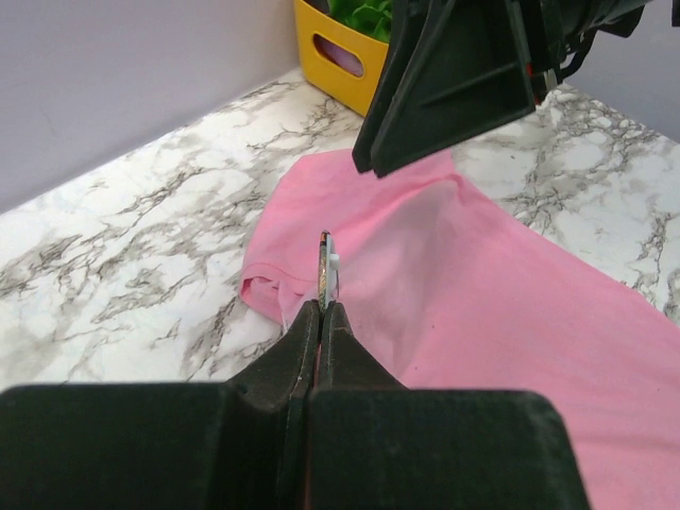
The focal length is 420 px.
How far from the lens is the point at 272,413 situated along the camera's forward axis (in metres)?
0.043

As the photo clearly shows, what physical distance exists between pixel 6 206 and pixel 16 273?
3.43 inches

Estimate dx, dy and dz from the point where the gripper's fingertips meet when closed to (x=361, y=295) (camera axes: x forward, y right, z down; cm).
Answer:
(24.9, 2.4, 1.5)

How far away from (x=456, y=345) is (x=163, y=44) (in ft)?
1.410

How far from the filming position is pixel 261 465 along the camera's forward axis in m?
0.052

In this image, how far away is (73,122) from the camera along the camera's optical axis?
0.418m

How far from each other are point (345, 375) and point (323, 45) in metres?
0.508

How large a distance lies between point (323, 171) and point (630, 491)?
40.9 centimetres

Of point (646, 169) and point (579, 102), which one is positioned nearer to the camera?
point (646, 169)

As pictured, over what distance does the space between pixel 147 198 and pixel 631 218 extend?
1.832 feet

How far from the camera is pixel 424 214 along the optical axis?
45.9 centimetres

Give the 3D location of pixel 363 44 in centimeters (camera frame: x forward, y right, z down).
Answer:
(44.4, 2.3, -23.2)

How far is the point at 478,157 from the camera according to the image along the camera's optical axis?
0.526 m

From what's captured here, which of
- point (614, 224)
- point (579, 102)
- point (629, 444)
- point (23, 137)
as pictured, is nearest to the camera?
point (629, 444)

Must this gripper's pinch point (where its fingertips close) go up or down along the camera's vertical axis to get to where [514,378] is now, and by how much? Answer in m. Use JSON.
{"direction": "down", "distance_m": 0.086}

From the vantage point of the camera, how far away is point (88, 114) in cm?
42.4

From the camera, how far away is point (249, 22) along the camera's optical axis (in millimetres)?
499

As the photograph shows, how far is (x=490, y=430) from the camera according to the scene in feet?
0.103

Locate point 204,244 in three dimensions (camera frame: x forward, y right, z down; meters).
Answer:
(0.415, -0.138, -0.015)

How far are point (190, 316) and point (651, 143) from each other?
644mm

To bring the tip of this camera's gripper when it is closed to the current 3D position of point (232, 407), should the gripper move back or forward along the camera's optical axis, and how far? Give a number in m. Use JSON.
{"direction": "back", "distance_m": 0.110}

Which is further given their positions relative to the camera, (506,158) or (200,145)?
(506,158)

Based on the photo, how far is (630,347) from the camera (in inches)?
15.57

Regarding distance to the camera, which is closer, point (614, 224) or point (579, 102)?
point (614, 224)

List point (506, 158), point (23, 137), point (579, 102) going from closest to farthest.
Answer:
point (23, 137)
point (506, 158)
point (579, 102)

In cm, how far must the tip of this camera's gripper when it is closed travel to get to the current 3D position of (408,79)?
11.4

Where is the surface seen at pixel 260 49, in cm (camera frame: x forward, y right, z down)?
(53.6, -10.6, -27.3)
